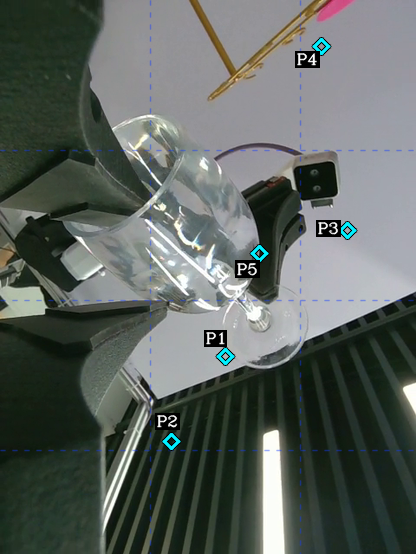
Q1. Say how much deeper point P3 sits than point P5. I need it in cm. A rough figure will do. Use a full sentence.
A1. In this image, point P3 is behind point P5 by roughly 52 cm.

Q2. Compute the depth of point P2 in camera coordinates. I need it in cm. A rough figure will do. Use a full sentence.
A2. The distance from the camera to point P2 is 301 cm.

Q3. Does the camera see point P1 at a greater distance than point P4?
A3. Yes.

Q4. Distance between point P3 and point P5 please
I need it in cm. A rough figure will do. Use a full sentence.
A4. From point P3 to point P5 it is 60 cm.

